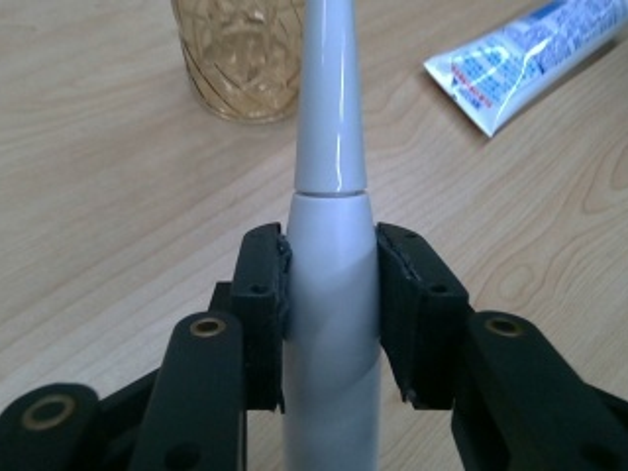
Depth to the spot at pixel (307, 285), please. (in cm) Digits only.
9.2
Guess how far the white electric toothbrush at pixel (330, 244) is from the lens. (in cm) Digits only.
9.1
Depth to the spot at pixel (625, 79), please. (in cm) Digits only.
29.6
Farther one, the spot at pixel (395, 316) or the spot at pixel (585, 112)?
spot at pixel (585, 112)
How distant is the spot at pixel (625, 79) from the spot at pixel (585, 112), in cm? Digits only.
4.7
